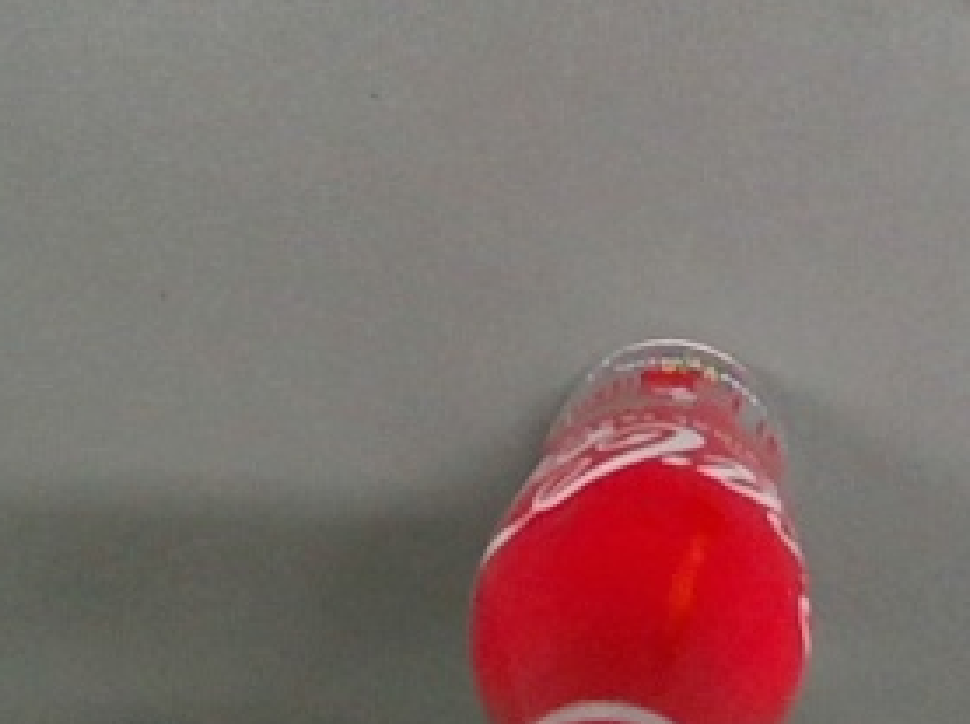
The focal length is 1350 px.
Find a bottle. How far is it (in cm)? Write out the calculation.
Position in the image: (635, 610)
Edge pixels: (477, 686), (791, 701)
Span in pixels = √((791 - 477)² + (701 - 686)²) = 314 px
Actual span ≈ 4.3 cm
Depth = focal length × actual span / span in pixels = 1350 × 4.3 / 314 = 18.5 cm
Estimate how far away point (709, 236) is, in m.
0.300
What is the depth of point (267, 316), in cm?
30.4
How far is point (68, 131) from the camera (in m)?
0.299
